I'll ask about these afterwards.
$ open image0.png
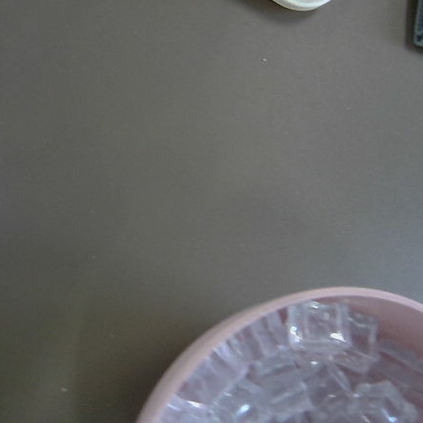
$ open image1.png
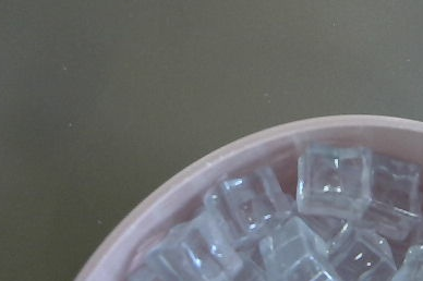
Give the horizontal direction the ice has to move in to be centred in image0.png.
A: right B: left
B

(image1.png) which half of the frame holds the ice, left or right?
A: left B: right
B

